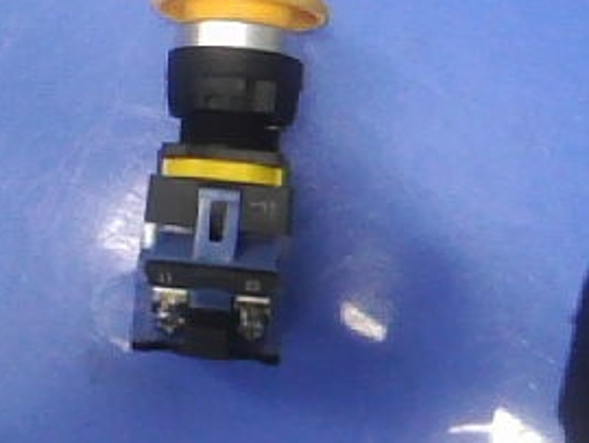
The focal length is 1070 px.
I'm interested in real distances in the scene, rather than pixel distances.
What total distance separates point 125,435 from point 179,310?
1.81 inches

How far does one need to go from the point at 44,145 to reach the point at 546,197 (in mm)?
116

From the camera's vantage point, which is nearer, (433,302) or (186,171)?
(186,171)

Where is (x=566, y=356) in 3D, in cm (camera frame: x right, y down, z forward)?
(6.1, 3.0, 24.7)

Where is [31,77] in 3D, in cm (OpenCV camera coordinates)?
(-6.1, -3.3, 24.6)

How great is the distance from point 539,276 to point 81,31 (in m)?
0.120

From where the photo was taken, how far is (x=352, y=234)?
24.7 cm

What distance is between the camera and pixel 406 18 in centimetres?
25.0

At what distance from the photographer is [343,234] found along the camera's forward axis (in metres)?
0.247

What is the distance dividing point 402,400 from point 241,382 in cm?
3.6

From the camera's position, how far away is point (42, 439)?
0.243 m

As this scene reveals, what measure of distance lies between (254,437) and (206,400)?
0.52 inches

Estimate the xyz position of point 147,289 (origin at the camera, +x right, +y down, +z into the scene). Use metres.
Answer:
(-0.029, 0.013, 0.215)

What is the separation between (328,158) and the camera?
248 mm

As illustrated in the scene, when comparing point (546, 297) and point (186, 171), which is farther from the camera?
point (546, 297)

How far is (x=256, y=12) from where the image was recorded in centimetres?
21.7

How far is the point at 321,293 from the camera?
246 mm

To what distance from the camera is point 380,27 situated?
0.250 metres

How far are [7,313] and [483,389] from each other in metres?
0.108

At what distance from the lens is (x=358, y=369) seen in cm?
24.6
